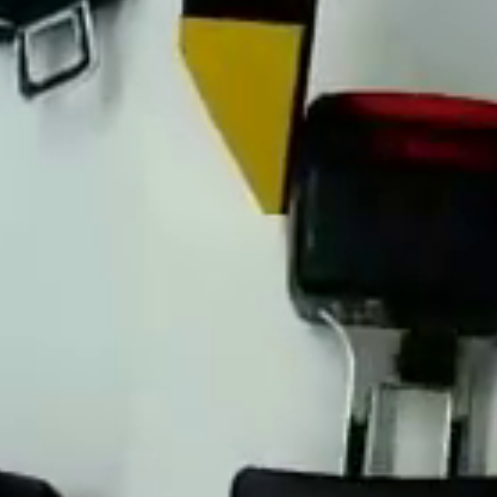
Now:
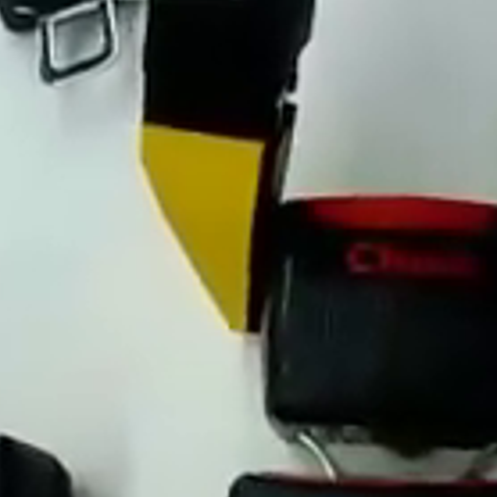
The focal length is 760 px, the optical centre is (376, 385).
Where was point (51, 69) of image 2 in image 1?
[30, 83]
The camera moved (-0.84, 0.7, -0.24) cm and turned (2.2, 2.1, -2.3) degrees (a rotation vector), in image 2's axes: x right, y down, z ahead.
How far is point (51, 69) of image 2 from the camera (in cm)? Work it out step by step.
In image 1: (30, 83)
Lens distortion: too large to triangulate
Depth by eye ~ 18.1 cm
